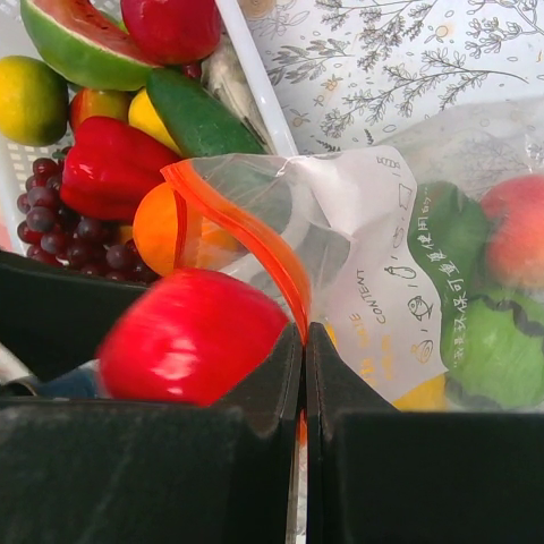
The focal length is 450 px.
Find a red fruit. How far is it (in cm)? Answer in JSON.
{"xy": [175, 31], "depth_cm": 31.9}
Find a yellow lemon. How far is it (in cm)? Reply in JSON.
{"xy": [28, 95], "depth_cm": 36.4}
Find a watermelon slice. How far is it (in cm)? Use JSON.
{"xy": [81, 44], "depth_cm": 32.5}
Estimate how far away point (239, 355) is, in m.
0.161
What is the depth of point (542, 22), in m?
0.317
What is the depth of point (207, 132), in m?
0.300
